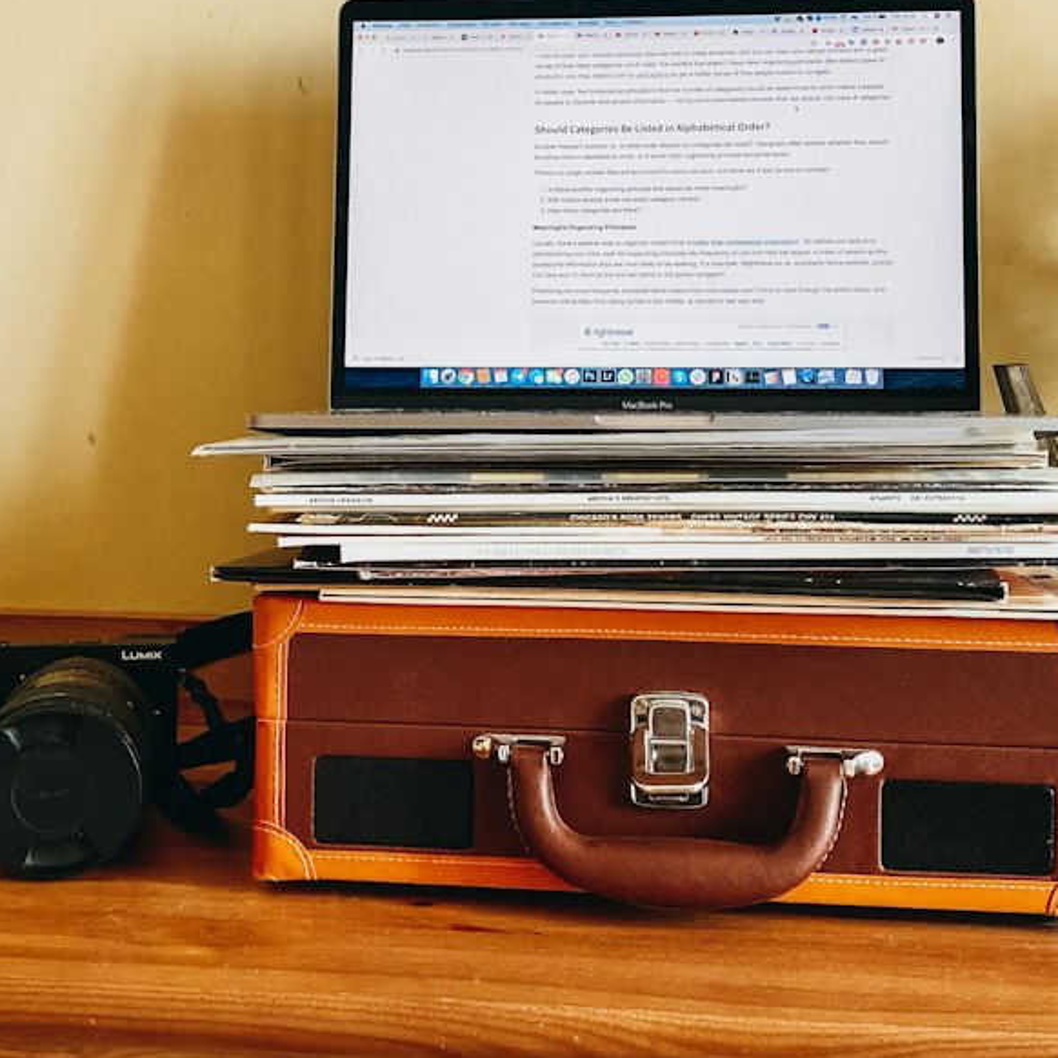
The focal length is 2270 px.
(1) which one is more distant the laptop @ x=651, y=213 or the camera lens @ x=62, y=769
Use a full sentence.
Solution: Out of the laptop @ x=651, y=213 and the camera lens @ x=62, y=769, the one further from the camera is the laptop.
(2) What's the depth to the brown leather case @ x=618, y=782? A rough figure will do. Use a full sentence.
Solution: The camera sees the brown leather case @ x=618, y=782 at a depth of 35 inches.
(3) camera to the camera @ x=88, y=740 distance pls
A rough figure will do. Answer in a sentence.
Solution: The distance from the camera to the camera @ x=88, y=740 comes out to 36 inches.
